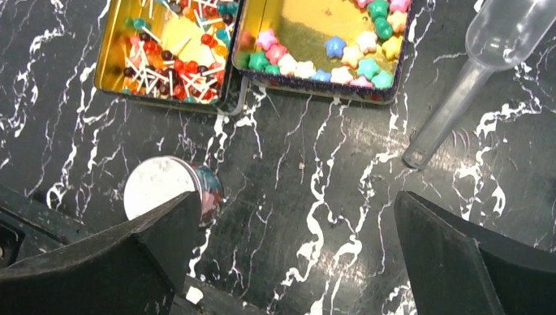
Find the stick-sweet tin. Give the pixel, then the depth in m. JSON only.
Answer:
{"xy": [172, 34], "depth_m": 0.455}

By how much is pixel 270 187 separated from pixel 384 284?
15.7 cm

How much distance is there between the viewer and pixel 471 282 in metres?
0.081

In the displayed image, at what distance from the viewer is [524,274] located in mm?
61

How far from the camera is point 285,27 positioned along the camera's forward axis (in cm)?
40.8

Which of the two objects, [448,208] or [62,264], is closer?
[62,264]

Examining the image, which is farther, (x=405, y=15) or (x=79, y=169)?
(x=79, y=169)

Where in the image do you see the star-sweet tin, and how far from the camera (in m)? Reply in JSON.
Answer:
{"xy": [318, 14], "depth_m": 0.397}

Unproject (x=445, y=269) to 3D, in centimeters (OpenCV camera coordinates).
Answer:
(4.7, 3.2, 9.6)

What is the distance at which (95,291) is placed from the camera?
0.254ft

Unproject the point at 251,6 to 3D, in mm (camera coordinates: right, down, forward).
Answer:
(-29, -165, 382)

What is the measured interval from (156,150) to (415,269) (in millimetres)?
388

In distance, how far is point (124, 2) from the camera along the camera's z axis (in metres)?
0.441

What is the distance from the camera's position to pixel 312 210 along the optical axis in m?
0.381

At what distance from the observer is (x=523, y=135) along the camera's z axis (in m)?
0.325

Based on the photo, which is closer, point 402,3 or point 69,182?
point 402,3

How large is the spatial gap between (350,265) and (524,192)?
184mm

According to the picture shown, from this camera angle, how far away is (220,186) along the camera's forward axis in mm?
416

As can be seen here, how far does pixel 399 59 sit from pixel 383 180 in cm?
12.3

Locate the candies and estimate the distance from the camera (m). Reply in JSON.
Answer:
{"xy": [335, 46], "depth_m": 0.374}
